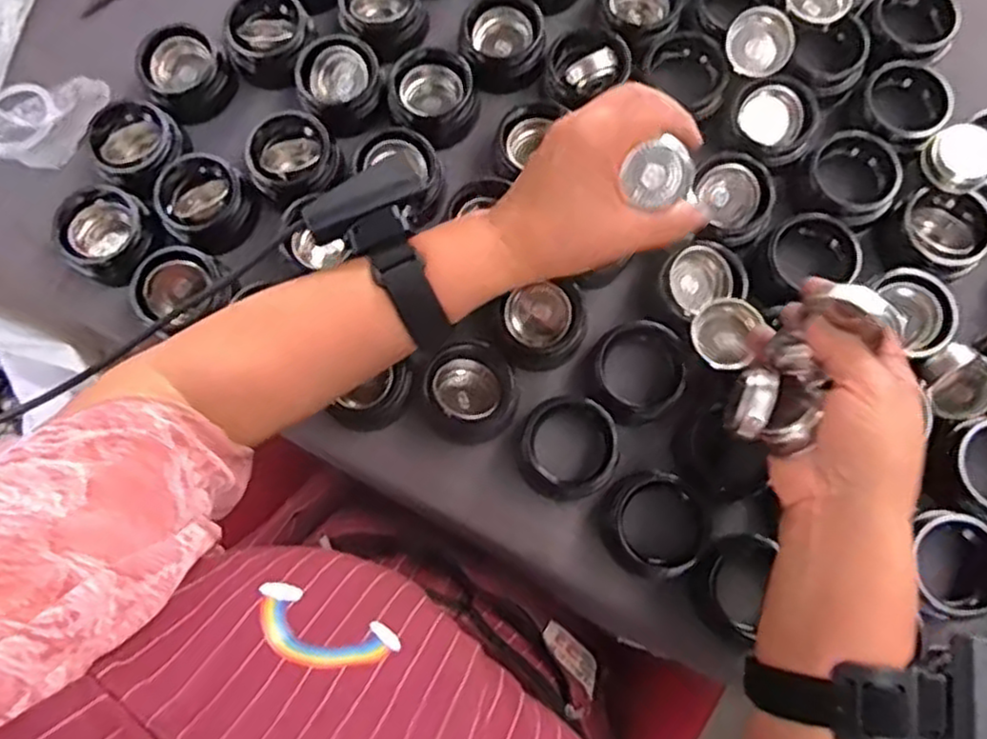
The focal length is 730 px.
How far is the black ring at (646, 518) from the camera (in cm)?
46.8
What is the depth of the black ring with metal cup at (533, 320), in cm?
49.2
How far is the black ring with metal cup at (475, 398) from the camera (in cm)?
48.2
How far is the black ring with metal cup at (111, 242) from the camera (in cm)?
51.9
